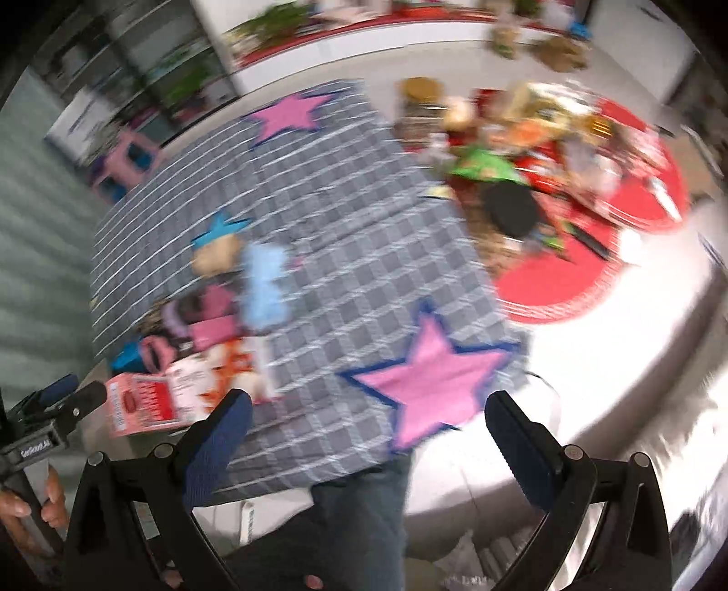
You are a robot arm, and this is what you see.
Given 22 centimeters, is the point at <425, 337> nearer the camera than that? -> no
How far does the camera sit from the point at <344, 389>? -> roughly 36.5 centimeters
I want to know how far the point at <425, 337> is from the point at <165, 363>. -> roughly 36.8 centimeters
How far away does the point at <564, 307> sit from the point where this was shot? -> roughly 54.4 centimeters
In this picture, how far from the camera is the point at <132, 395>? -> roughly 24.7 centimeters
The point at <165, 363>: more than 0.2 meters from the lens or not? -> yes
